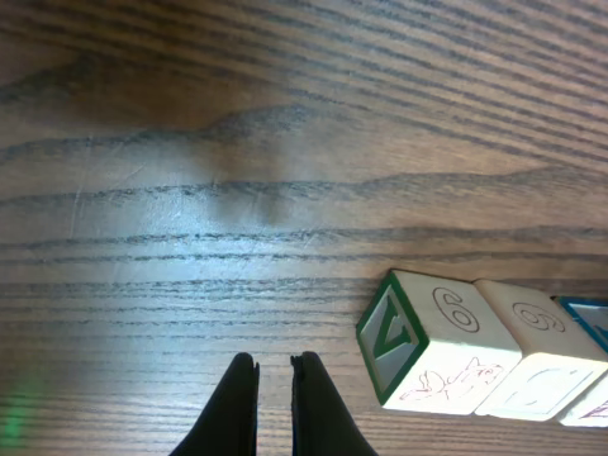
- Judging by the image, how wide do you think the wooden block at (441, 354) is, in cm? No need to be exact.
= 5
